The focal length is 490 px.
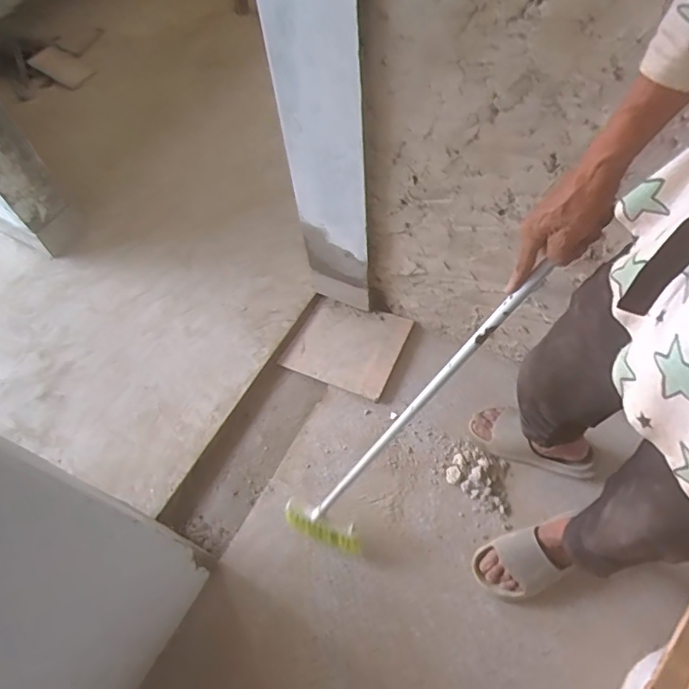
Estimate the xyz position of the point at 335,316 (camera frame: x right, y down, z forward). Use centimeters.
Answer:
(-2.4, -7.4, 131.4)

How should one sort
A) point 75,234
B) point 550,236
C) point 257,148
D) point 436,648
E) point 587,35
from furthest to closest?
point 257,148
point 75,234
point 436,648
point 587,35
point 550,236

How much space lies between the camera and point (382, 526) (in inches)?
41.30

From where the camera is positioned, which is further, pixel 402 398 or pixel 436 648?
pixel 402 398

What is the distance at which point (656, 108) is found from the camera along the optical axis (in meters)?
0.424

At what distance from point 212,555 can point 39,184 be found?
1082 millimetres

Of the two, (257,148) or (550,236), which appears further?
(257,148)

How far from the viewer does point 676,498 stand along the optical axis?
45.6 centimetres

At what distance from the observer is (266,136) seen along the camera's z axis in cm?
159.0

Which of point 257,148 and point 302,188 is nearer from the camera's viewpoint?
point 302,188

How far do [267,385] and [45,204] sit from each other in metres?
0.819

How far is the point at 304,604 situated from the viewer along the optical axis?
98.4 centimetres

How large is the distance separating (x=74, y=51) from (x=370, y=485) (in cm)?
207.1

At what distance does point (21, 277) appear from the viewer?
1454 millimetres

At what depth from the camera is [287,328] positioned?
130.8 cm

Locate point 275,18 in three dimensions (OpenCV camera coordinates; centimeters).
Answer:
(-10.5, -49.4, 74.0)

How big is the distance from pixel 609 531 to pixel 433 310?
70.5 cm

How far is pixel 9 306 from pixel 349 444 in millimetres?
1046

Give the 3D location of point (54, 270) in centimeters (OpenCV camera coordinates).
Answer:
(-86.1, -21.8, 145.0)

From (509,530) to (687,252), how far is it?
32.30 inches

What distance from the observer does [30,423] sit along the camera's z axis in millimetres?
1189

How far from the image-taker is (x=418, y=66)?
73.2cm

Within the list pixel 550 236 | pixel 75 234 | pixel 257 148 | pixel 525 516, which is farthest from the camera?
pixel 257 148
